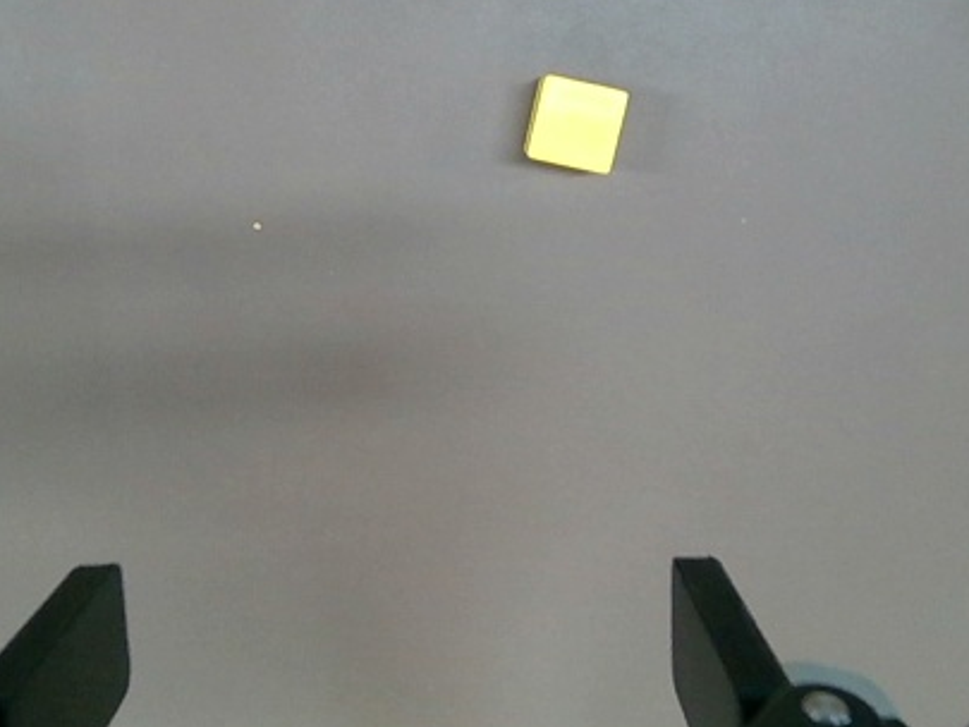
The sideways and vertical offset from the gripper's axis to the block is 84 mm right and 85 mm up.
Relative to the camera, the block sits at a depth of 549 mm.
